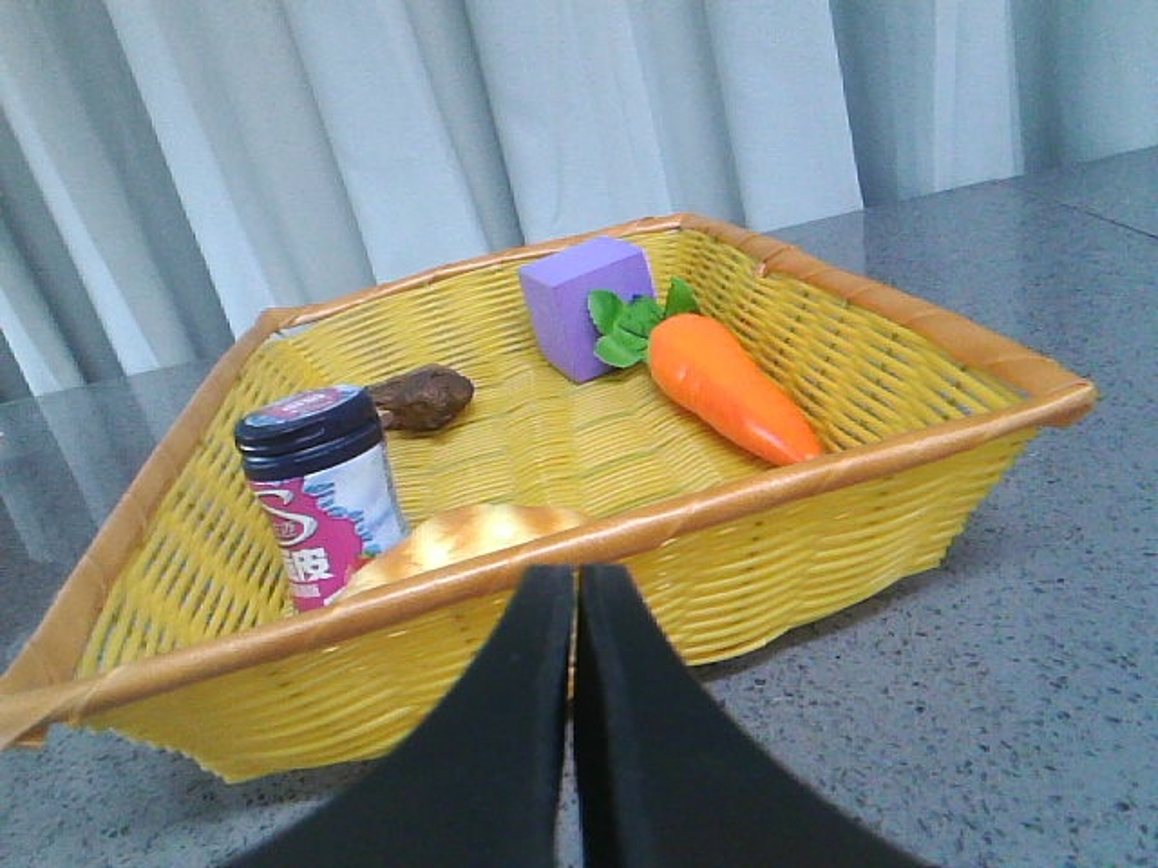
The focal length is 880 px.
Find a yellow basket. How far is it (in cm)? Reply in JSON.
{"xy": [322, 700], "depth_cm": 22.8}
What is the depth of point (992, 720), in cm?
23.4
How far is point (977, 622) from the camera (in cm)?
26.6
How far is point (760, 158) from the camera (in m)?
0.690
